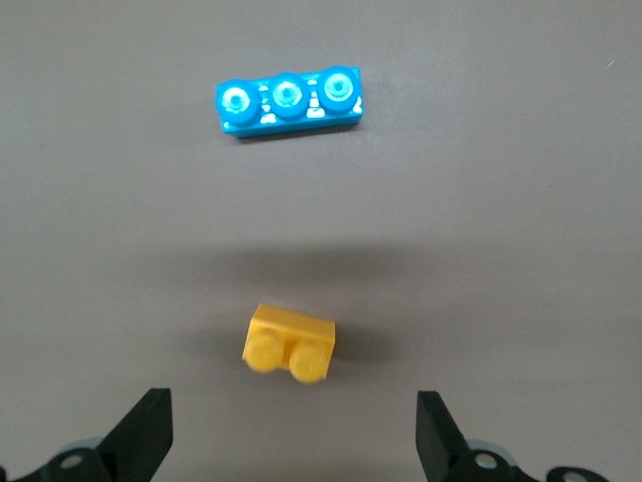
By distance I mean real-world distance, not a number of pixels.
Length of the straight line joining the spot at 616,193 and the spot at 530,111? Round it. -> 4 inches.
What's the 3D distance the spot at 622,329 to the spot at 177,365? Round it. -> 14 inches.
Determine the distance from the spot at 400,221 to the spot at 330,445. Round it. -> 8 inches.
